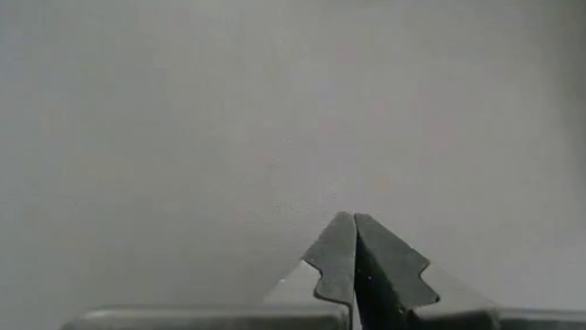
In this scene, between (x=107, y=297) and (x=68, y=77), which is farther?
(x=68, y=77)

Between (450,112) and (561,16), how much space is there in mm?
103

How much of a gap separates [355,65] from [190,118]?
0.278 feet

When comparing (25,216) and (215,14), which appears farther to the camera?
(215,14)

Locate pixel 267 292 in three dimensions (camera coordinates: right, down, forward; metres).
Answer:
(-0.010, 0.053, 0.156)

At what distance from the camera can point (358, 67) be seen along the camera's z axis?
18.7cm

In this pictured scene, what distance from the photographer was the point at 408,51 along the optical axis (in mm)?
193

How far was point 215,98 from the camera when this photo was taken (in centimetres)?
17.7

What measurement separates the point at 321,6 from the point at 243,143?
8.6cm

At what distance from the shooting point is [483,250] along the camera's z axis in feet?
0.550

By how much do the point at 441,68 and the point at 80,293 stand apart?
19.4 cm

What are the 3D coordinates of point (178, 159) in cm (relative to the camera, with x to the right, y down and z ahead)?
(-5.0, -0.2, 16.8)

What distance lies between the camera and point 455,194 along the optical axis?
174 mm

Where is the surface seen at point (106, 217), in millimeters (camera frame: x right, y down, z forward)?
(-76, 22, 159)

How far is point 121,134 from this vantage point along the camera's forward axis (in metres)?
0.169

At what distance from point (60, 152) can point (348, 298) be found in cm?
15.1

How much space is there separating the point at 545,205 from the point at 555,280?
36mm

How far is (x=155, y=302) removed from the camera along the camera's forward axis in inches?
5.98

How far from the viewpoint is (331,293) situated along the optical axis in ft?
0.201

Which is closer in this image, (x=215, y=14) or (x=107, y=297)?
(x=107, y=297)

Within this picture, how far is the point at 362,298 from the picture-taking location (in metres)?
0.087
